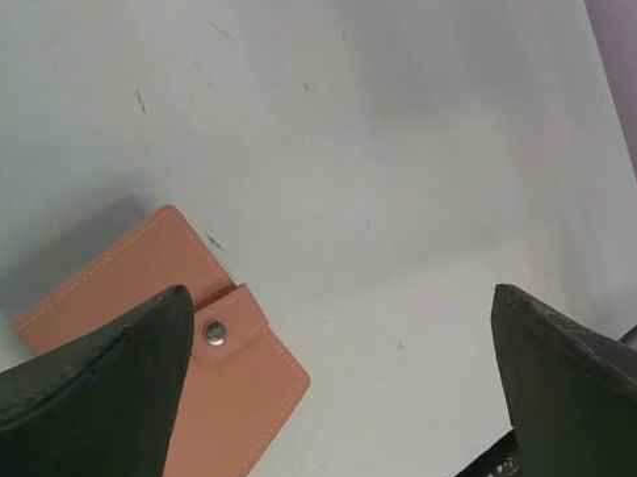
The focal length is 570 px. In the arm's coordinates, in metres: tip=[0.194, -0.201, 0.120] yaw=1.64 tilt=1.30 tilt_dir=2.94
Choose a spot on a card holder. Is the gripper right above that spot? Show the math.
Card holder: pixel (244, 388)
Spot straight below the gripper: (147, 340)
Gap right in the picture ≈ 0.036 m
Gap up in the picture ≈ -0.019 m
Picture right, in the arm's axes = (cos(yaw), sin(yaw)) = (cos(1.64), sin(1.64)) = (-0.069, 0.998)
Picture up, in the arm's axes = (-sin(yaw), cos(yaw)) = (-0.998, -0.069)
Move = gap right × picture right + gap up × picture up = 0.036 × (-0.069, 0.998) + (-0.019) × (-0.998, -0.069) = (0.016, 0.037) m
Target = tip + move = (0.194, -0.201) + (0.016, 0.037) = (0.210, -0.164) m
Distance to move = √(0.016² + 0.037²) = 0.040 m
Lined up (within 0.02 m)? 0.040 ≥ 0.02, so no
